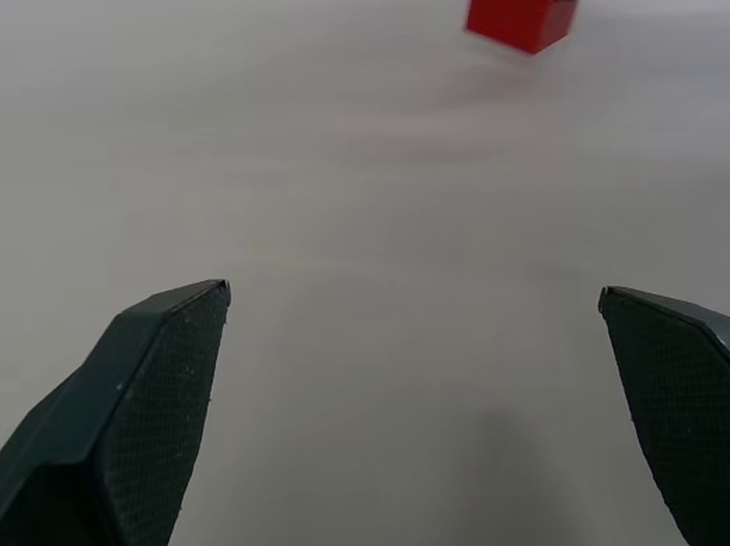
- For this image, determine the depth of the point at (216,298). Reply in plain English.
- About 10 cm from the camera.
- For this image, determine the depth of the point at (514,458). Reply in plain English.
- About 10 cm from the camera.
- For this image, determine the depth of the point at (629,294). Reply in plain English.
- About 9 cm from the camera.
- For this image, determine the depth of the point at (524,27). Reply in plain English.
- About 22 cm from the camera.
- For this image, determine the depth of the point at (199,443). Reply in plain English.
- About 9 cm from the camera.
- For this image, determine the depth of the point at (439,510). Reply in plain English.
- About 9 cm from the camera.
